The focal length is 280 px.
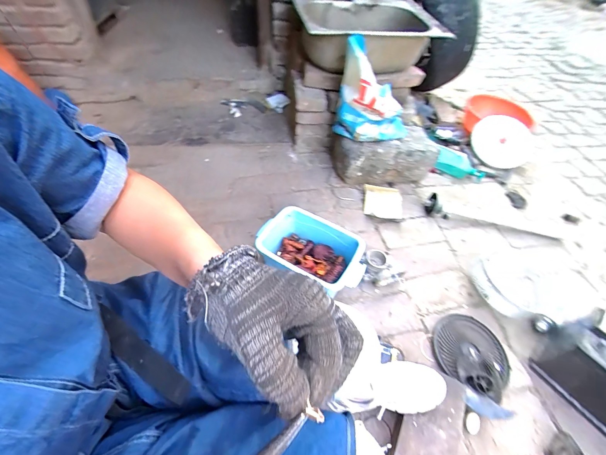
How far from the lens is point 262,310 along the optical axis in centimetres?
18.0

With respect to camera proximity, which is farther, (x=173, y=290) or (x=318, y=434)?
(x=173, y=290)

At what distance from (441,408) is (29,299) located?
74.8cm

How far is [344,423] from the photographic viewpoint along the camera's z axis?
10.86 inches

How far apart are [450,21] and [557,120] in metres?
0.92

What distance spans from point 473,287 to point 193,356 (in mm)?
872

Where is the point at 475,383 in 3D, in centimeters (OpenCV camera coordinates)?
(42.3, 38.2, 68.6)

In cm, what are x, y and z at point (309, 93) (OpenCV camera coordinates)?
(2.6, -51.5, 107.0)

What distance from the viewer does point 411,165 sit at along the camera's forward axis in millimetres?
1069

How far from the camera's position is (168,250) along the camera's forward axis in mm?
241

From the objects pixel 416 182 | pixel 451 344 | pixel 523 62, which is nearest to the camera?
pixel 451 344

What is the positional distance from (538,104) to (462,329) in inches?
55.83

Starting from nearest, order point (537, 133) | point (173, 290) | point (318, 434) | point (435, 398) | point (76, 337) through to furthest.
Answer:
point (76, 337) → point (318, 434) → point (173, 290) → point (435, 398) → point (537, 133)

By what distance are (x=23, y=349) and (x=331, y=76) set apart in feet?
3.58

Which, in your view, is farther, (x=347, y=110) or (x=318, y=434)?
(x=347, y=110)

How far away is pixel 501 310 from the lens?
808 mm

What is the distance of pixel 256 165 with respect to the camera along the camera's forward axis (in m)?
1.20

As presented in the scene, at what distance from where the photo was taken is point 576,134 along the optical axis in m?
1.39

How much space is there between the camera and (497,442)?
0.64 m

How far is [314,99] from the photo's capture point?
1.08 meters

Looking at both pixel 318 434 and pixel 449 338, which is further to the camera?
pixel 449 338

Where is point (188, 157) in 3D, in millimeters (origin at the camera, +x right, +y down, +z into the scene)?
(-501, -304, 1216)

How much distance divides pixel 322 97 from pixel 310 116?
8.3 centimetres
